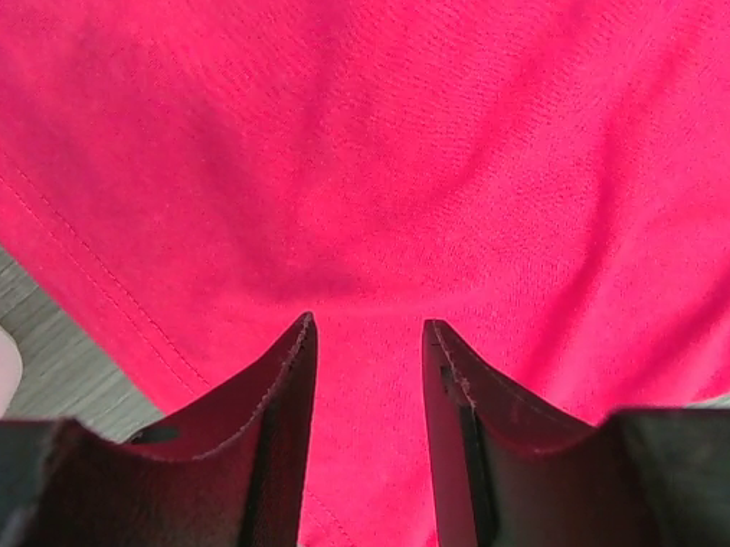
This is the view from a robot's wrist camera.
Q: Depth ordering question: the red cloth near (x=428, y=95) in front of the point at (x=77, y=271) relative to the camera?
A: Yes.
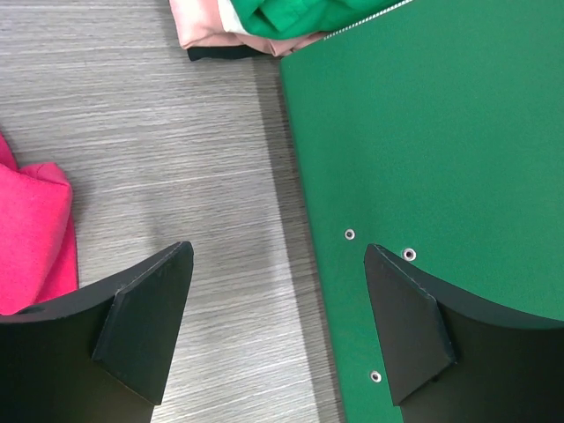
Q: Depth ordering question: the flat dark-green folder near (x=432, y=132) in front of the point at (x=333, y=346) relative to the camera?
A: Yes.
